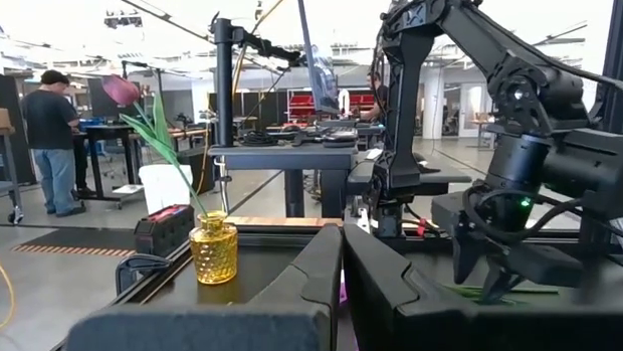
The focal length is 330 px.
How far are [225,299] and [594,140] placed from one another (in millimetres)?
462

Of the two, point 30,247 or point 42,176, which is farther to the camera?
point 42,176

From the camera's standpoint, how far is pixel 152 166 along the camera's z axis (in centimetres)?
290.2

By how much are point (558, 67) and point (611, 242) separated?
0.40m

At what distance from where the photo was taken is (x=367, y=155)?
115.7 cm

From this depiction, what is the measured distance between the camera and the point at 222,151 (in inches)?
38.55

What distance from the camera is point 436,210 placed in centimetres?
39.9

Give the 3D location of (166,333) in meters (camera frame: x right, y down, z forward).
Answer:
(-0.016, 0.017, 0.035)

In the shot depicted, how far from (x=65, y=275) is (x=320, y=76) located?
236.0 centimetres

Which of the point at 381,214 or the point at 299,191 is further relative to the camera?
the point at 299,191

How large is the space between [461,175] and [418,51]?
21.29 inches

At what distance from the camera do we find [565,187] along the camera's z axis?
0.32 m

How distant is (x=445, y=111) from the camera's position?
4459 millimetres

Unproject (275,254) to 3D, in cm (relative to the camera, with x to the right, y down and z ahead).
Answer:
(-6.5, 14.4, 58.9)

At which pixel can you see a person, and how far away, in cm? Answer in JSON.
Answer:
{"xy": [52, 137], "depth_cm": 327.2}

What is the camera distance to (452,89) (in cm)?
438.0

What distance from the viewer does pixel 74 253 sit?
101.70 inches

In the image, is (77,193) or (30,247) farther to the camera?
(77,193)
